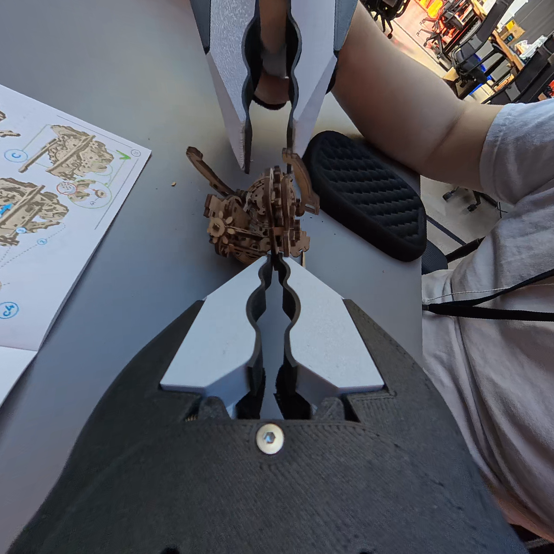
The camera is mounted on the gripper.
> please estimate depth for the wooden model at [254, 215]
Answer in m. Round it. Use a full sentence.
The wooden model at [254, 215] is at a depth of 0.14 meters.
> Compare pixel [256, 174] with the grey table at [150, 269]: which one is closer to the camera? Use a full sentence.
Measured from the camera, the closer of pixel [256, 174] and the grey table at [150, 269] is the grey table at [150, 269].
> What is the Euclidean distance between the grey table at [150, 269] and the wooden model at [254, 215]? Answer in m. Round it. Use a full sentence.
The 3D distance between the grey table at [150, 269] and the wooden model at [254, 215] comes to 0.08 meters.
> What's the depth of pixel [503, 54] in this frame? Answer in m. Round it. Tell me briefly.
In camera coordinates, pixel [503, 54] has a depth of 2.66 meters.
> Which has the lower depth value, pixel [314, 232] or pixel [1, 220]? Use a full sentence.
Comparing pixel [314, 232] and pixel [1, 220], the smaller distance from the camera belongs to pixel [1, 220].
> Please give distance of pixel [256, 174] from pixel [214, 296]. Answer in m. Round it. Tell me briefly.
The distance separating pixel [256, 174] and pixel [214, 296] is roughly 0.16 meters.
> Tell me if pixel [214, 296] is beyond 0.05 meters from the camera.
Yes.
